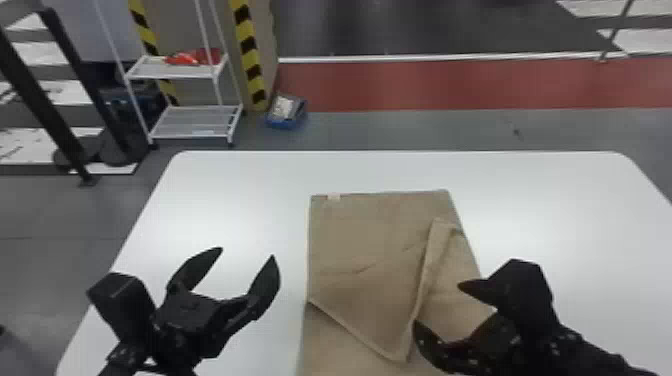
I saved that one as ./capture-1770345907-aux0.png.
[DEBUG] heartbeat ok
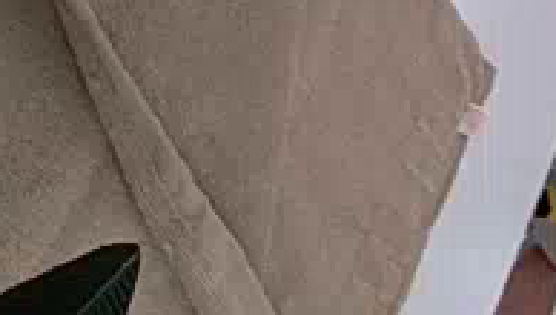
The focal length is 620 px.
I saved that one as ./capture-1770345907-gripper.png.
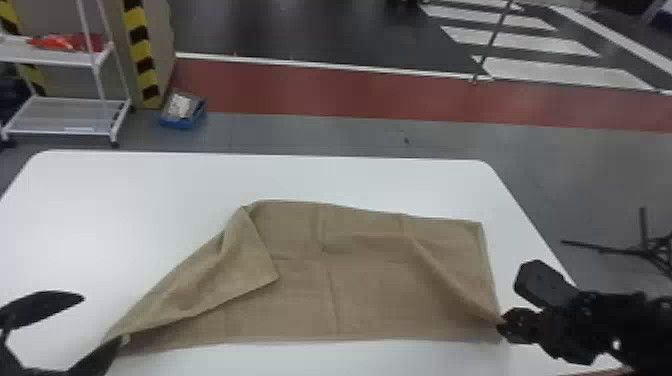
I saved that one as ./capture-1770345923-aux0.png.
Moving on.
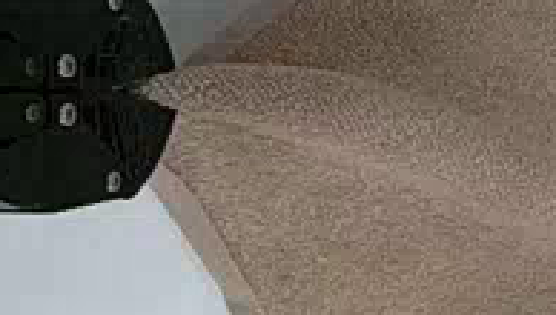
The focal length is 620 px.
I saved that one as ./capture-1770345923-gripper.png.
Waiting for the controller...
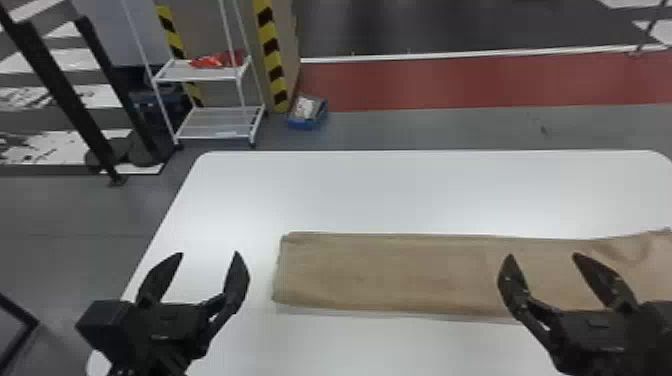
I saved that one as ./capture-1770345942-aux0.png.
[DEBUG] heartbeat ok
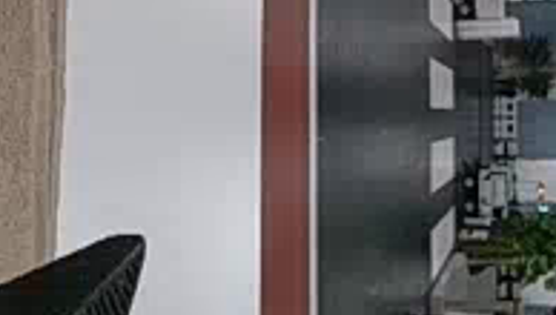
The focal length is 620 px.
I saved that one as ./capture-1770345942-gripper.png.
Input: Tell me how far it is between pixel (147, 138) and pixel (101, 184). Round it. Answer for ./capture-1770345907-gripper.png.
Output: Around 1 inch, point to point.
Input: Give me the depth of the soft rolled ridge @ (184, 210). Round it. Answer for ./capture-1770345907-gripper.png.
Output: Roughly 12 inches from the viewpoint.
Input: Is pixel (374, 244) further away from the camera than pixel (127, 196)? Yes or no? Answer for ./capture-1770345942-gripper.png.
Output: Yes.
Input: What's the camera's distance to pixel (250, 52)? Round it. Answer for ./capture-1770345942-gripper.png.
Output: Depth: 25 inches.
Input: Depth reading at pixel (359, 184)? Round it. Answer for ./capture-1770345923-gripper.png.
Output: It's about 10 inches away.
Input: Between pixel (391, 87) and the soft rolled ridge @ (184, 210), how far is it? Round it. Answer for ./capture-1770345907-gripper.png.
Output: My estimate is 7 inches.
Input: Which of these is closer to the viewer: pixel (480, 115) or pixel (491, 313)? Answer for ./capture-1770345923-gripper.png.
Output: The nearer one is pixel (480, 115).
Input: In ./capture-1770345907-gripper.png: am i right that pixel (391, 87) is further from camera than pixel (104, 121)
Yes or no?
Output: Yes.
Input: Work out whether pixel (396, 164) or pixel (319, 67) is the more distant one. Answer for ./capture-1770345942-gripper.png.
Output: Pixel (396, 164), by depth.
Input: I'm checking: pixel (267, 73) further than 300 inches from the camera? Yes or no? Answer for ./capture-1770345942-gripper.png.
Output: No.
